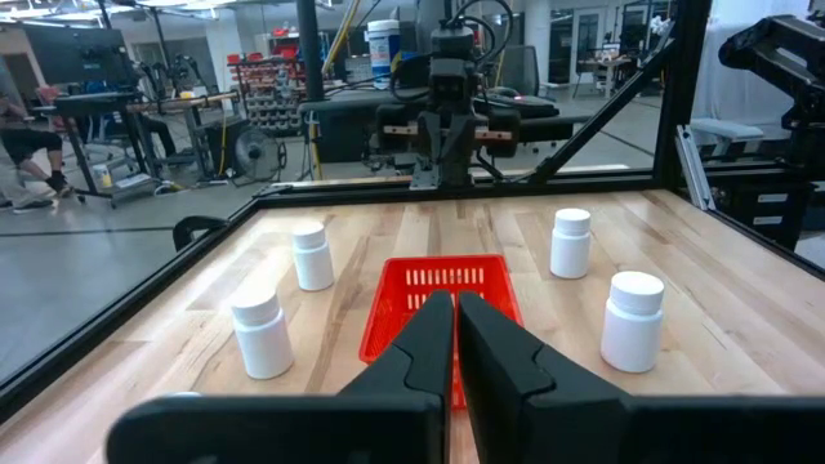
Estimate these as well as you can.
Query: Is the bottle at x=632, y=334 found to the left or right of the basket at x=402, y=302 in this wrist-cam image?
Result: right
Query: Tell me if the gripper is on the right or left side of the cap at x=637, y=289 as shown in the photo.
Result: left
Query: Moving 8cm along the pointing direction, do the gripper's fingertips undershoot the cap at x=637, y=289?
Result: yep
